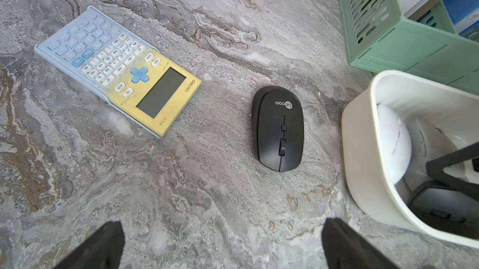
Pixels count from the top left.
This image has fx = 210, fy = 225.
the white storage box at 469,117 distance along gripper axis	18 cm
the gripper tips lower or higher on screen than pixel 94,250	higher
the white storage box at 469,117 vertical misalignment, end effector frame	5 cm down
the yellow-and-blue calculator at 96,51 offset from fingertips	14 cm to the left; 3 cm up; 17 cm forward
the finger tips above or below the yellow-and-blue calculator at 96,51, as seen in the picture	below
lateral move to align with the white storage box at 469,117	33 cm to the right
